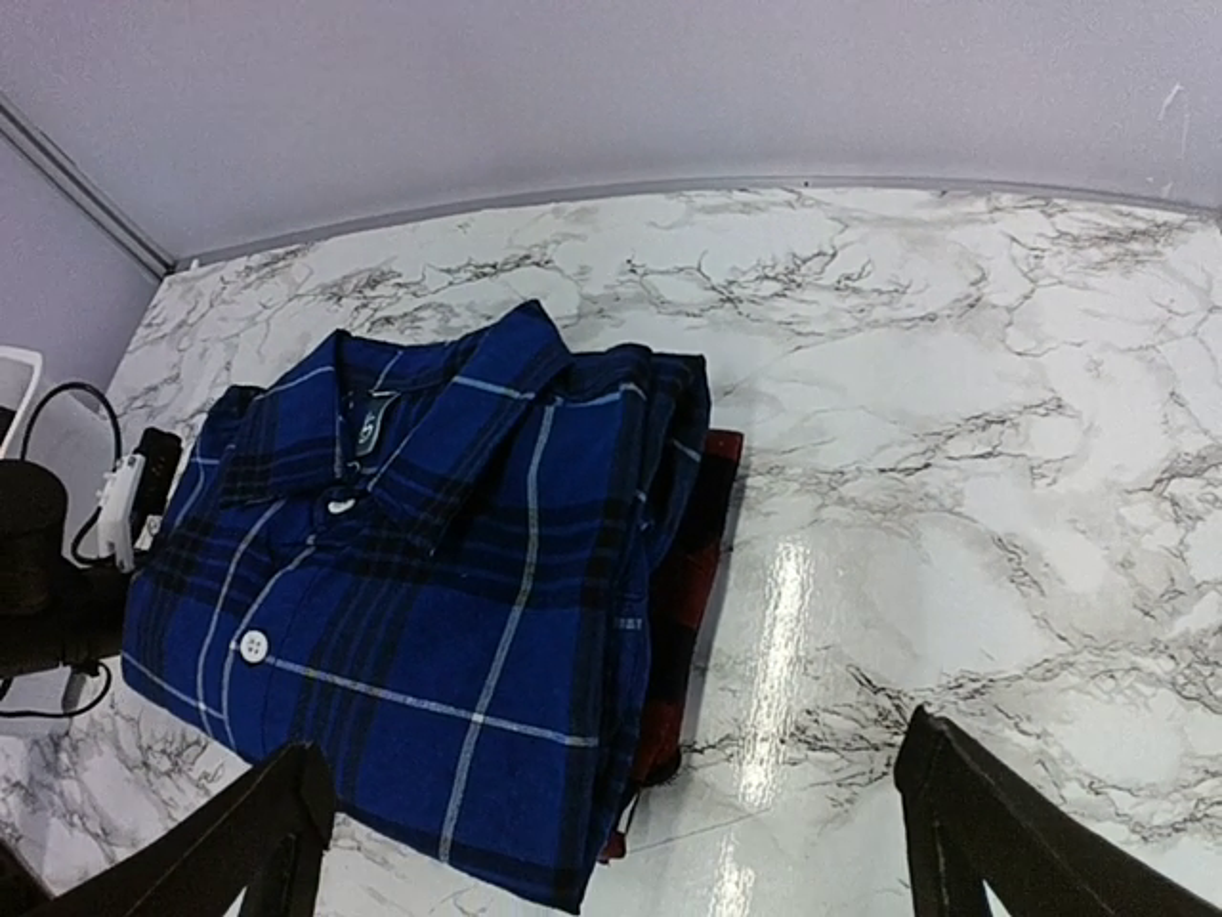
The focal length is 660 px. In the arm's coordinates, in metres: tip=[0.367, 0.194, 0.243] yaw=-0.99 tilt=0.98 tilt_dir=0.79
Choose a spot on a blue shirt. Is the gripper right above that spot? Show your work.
Blue shirt: pixel (409, 545)
Spot straight below the gripper: (737, 775)
Offset right in the image ≈ -0.104 m
Offset up in the image ≈ 0.086 m
Image right, in the arm's axes = (cos(yaw), sin(yaw)) = (cos(-0.99), sin(-0.99)) = (0.549, -0.836)
Image up, in the arm's axes = (-sin(yaw), cos(yaw)) = (0.836, 0.549)
Move = offset right × image right + offset up × image up = -0.104 × (0.549, -0.836) + 0.086 × (0.836, 0.549) = (0.015, 0.134) m
Target = tip + move = (0.367, 0.194) + (0.015, 0.134) = (0.382, 0.328) m
Length of the move = √(0.015² + 0.134²) = 0.135 m
Lined up (within 0.02 m)? 0.135 ≥ 0.02, so no
